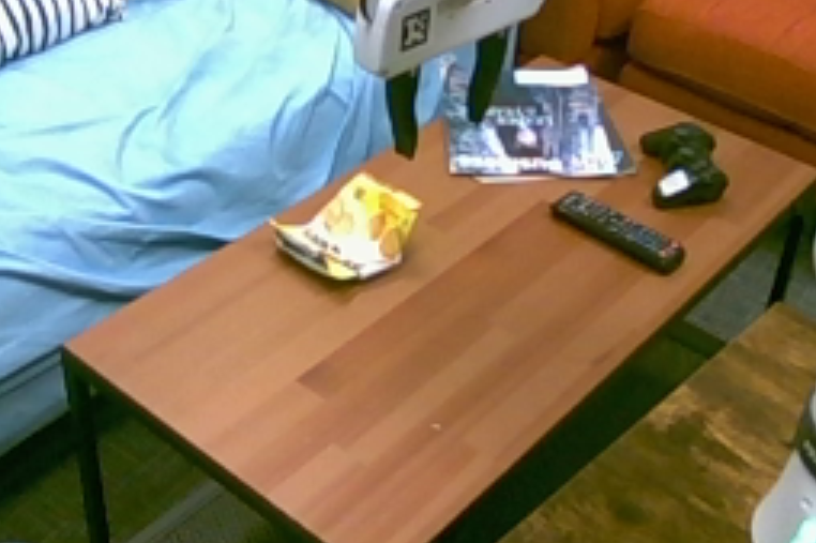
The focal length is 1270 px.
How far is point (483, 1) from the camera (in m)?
1.06
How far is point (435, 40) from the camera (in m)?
1.04
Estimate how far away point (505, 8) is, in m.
1.08
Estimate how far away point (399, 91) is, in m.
1.06
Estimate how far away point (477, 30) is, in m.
1.07
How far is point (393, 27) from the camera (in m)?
0.99
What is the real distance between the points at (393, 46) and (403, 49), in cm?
1.3
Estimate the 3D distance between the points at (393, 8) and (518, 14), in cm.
16.1
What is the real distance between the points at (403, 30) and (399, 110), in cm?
9.4
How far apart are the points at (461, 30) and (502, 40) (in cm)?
7.2
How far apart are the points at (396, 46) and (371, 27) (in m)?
0.03
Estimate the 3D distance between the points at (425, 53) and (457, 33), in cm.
3.7
